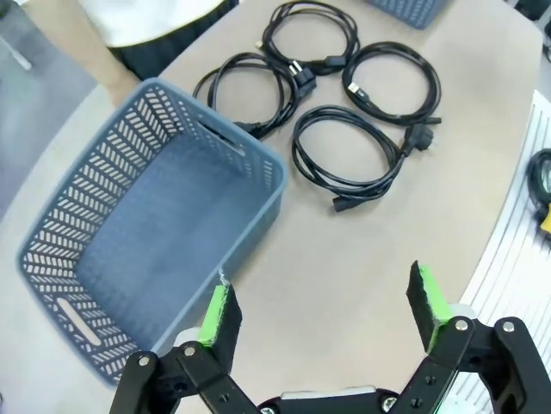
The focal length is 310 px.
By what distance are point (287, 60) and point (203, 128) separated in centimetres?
19.7

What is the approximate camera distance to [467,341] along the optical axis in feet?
0.255

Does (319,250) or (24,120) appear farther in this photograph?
(24,120)

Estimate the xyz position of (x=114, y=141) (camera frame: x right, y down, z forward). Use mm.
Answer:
(-206, -89, 354)

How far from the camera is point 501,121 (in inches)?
17.62

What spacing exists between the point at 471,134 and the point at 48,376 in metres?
0.864

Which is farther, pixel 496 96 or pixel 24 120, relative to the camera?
pixel 24 120

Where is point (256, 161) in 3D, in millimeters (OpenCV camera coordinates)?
(-22, -56, 349)

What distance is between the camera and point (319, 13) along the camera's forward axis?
50.3cm

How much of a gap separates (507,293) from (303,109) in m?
0.550

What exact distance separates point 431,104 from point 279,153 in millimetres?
262

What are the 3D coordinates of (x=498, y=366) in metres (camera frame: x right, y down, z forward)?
(0.074, 0.052, 0.076)

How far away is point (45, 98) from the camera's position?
162.8 centimetres

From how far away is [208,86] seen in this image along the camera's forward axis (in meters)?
0.477

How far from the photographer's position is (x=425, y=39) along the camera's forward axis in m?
0.493

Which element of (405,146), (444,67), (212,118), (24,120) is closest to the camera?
(212,118)

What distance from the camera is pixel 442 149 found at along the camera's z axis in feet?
1.432

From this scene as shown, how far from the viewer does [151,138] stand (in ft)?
1.359

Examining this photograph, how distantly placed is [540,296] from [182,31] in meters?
0.942

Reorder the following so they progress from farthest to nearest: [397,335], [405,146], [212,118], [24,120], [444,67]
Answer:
[24,120], [444,67], [405,146], [397,335], [212,118]

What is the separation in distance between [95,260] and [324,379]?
0.369m

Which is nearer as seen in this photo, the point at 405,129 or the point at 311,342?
the point at 311,342

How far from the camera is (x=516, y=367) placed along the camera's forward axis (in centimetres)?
6.2
